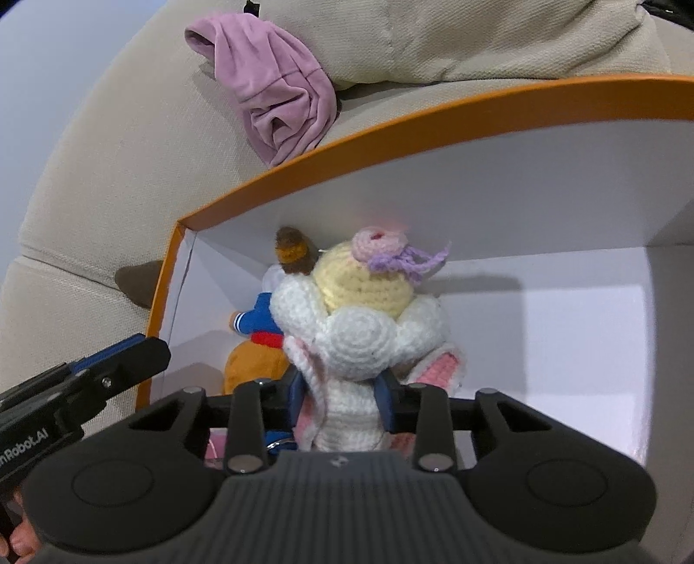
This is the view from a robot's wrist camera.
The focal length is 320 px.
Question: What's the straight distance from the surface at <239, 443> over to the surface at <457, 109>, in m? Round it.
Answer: About 0.12 m.

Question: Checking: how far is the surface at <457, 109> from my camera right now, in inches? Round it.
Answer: 4 in or so.

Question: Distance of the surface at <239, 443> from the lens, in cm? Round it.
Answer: Maybe 6 cm.

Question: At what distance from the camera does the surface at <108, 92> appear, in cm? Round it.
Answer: About 29 cm from the camera.

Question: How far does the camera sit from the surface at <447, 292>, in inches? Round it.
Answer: Approximately 8 in.

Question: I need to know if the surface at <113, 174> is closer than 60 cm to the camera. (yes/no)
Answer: Yes.

